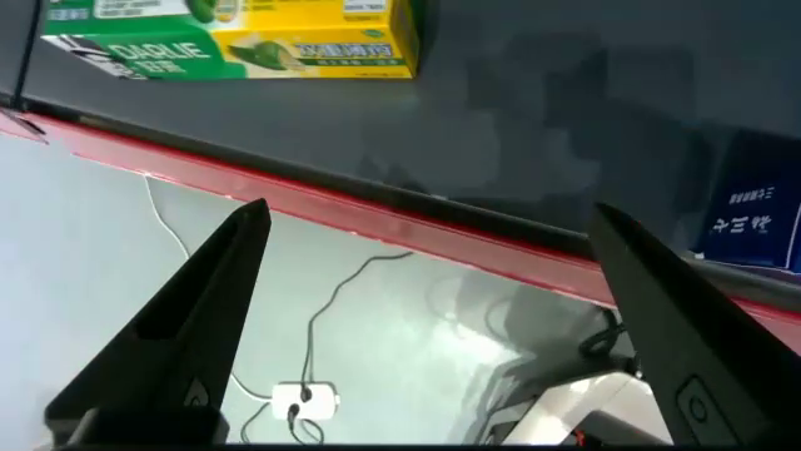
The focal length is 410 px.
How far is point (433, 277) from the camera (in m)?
1.048
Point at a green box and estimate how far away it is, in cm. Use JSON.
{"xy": [238, 36], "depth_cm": 18.3}
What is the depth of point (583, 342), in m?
0.963
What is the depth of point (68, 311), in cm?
128.1
